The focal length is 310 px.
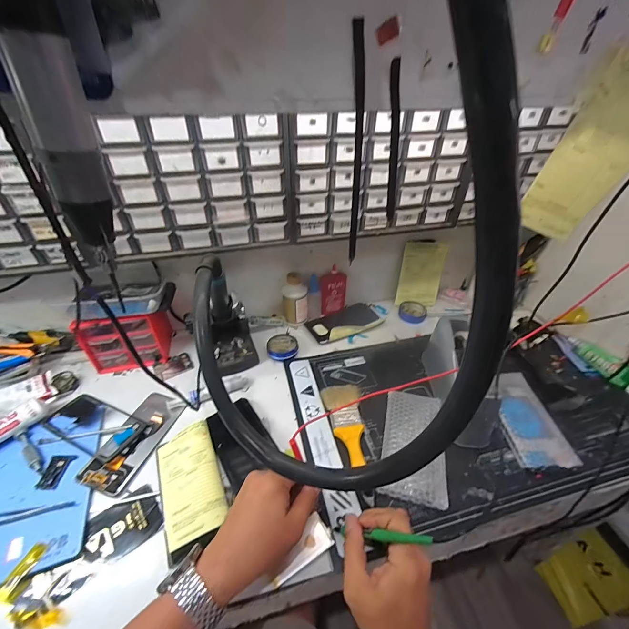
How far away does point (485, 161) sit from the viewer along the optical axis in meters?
0.135

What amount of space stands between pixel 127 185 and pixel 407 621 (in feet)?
1.881

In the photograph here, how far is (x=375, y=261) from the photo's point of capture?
0.715m

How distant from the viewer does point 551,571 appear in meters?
0.927

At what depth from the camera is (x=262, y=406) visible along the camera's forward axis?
1.767 feet

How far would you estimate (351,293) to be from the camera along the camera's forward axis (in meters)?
0.738

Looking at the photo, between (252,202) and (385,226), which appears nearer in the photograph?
(252,202)

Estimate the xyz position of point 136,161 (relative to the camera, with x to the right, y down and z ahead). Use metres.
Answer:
(-0.223, -0.192, 0.395)

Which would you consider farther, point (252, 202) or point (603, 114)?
point (252, 202)

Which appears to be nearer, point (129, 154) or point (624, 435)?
point (129, 154)

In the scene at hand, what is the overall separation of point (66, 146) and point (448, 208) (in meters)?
0.518

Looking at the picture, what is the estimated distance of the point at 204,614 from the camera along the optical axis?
0.917ft

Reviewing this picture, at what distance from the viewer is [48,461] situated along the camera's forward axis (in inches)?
17.89

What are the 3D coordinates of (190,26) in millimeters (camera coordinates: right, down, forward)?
(-77, -178, 195)

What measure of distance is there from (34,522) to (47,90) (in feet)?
1.628

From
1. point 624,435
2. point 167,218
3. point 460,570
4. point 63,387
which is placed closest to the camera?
point 167,218

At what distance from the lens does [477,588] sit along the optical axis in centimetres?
94.6

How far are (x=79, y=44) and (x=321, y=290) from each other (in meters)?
0.537

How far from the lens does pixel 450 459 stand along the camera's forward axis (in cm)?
46.5

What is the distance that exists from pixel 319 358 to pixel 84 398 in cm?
41.9

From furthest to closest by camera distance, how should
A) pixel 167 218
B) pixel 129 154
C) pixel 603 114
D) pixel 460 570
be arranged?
pixel 460 570 > pixel 167 218 > pixel 129 154 > pixel 603 114

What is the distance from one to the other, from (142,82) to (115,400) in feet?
1.963

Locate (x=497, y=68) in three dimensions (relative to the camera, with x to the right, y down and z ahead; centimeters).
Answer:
(7.0, -9.4, 12.1)
